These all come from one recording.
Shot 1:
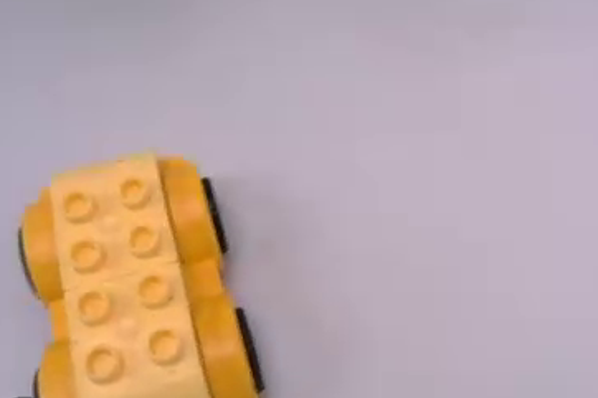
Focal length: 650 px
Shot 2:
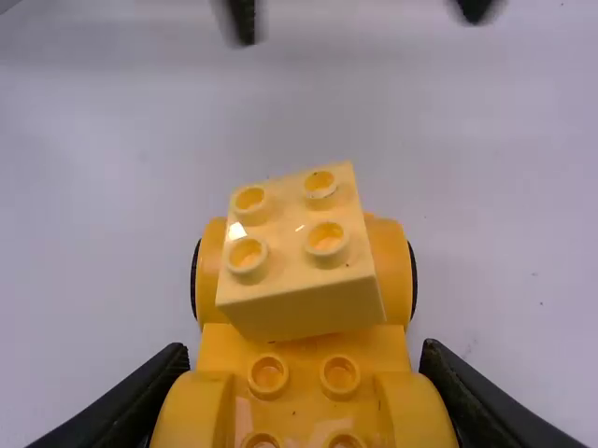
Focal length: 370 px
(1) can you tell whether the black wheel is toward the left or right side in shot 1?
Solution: Left
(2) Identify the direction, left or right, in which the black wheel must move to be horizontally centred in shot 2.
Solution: Right
